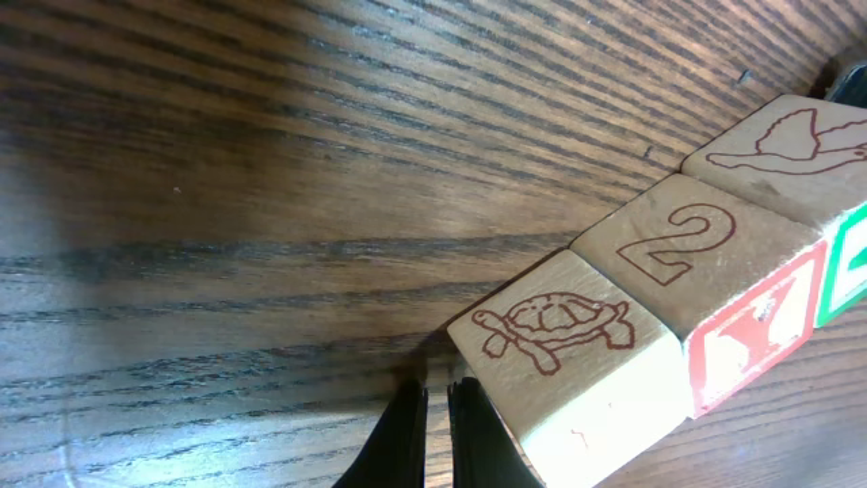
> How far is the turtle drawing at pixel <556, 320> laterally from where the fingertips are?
right: 2.4 cm
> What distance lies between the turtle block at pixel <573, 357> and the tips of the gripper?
around 3.5 cm
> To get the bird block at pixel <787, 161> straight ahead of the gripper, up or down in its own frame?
up
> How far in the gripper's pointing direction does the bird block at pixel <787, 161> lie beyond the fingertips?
around 1.2 cm
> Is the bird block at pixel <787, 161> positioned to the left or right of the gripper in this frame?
right
